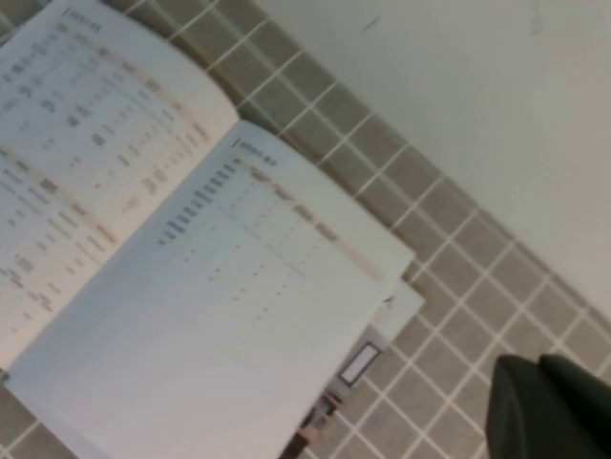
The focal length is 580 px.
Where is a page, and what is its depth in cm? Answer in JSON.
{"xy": [204, 341], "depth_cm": 47.2}
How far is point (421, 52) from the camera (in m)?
0.50
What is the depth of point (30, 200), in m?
0.45
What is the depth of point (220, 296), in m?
0.48
